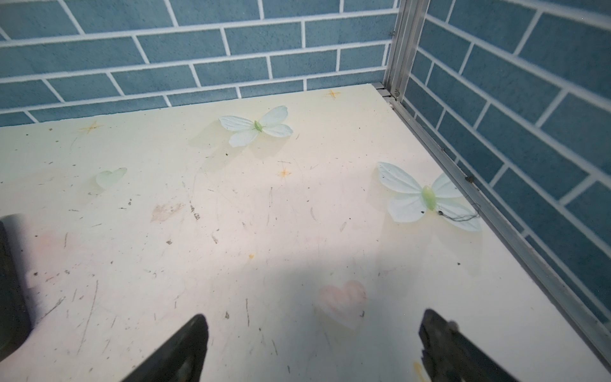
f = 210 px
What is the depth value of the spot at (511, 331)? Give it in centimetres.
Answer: 15.4 centimetres
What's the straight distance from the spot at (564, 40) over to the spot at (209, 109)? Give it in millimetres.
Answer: 425 millimetres
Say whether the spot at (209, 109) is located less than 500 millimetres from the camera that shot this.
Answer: Yes
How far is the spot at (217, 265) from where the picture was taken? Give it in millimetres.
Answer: 187 millimetres
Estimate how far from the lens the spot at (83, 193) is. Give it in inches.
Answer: 9.6 inches
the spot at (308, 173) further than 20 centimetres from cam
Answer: Yes
